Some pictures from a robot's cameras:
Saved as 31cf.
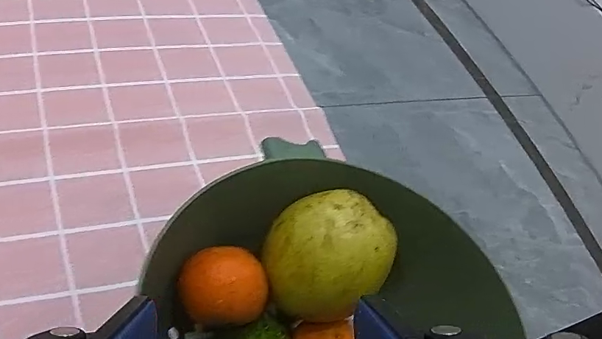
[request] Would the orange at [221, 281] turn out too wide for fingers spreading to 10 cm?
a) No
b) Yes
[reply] a
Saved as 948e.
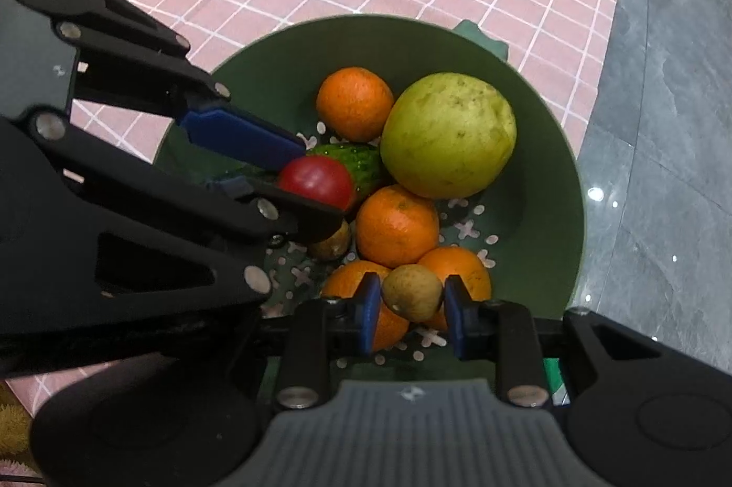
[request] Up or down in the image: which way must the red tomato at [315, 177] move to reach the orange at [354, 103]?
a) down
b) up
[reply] b
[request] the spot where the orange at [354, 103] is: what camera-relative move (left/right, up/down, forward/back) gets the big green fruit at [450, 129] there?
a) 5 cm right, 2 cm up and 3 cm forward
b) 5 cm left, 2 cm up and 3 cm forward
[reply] b
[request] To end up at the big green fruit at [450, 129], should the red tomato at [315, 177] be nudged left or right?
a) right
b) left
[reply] a
